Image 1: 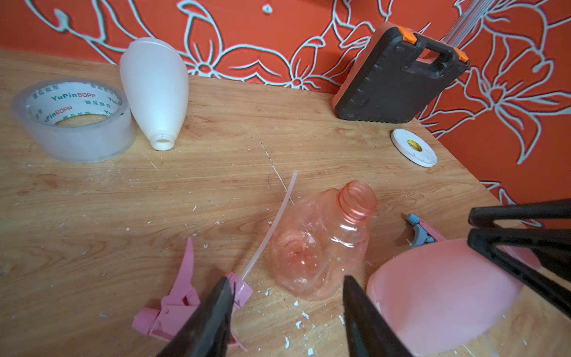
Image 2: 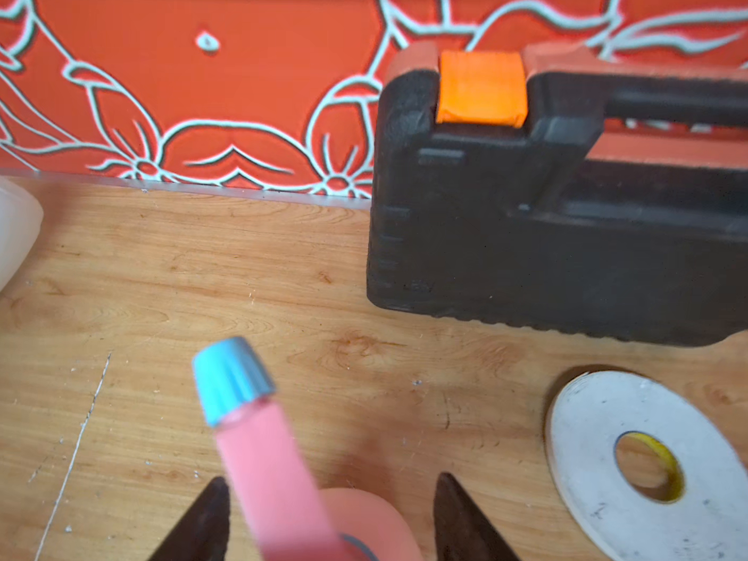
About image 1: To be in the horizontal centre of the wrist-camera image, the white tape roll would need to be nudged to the right.
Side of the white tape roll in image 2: right.
